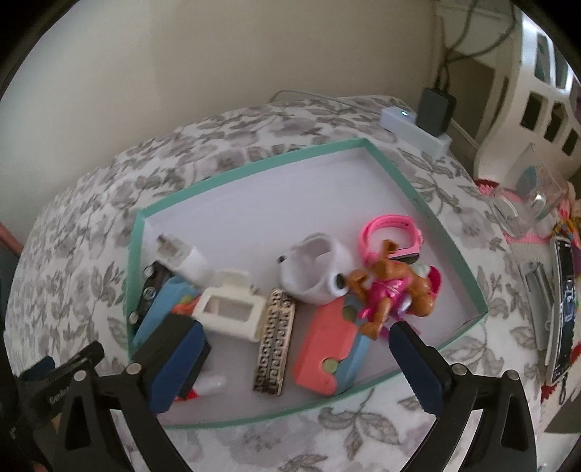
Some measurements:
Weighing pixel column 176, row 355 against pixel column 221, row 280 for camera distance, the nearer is pixel column 176, row 355.
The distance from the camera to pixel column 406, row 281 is 5 inches.
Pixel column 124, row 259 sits 9 inches from the camera.
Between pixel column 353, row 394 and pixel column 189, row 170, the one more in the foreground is pixel column 353, row 394.
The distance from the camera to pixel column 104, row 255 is 9 inches.
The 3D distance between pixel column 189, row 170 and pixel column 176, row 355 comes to 11 inches.
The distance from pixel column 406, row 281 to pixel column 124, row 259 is 12 inches.
